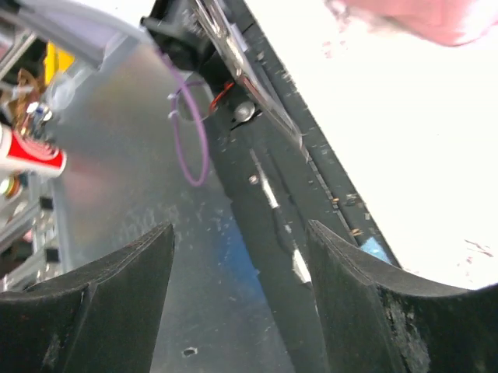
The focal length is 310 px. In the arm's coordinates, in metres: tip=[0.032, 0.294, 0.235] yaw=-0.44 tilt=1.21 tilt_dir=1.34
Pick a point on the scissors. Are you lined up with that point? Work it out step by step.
Scissors: pixel (208, 11)
Spot straight below the gripper: (341, 254)
Gap right in the image ~ -0.101 m
Gap up in the image ~ 0.275 m
Image right, in the arm's axes = (cos(yaw), sin(yaw)) = (cos(-0.44), sin(-0.44)) = (0.905, -0.426)
Image up, in the arm's axes = (-sin(yaw), cos(yaw)) = (0.426, 0.905)
Move = gap right * image right + gap up * image up = -0.101 * (0.905, -0.426) + 0.275 * (0.426, 0.905) = (0.026, 0.292) m
Goal = tip + move = (0.032, 0.294) + (0.026, 0.292) = (0.058, 0.586) m
Distance to move = sqrt(0.026**2 + 0.292**2) = 0.293 m
Lined up (within 0.02 m)? 0.293 >= 0.02, so no
